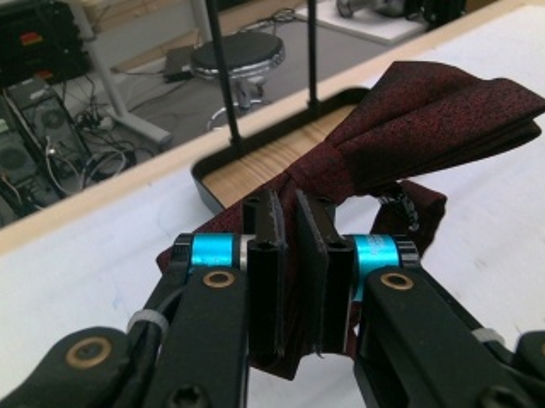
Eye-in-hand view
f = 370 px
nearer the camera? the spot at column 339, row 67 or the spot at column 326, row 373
the spot at column 326, row 373

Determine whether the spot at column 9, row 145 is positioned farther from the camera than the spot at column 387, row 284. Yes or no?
yes

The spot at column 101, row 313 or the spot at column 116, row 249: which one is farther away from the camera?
the spot at column 116, row 249

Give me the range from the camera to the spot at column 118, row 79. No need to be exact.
231 cm

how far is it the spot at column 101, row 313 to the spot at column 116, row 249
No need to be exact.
6 cm

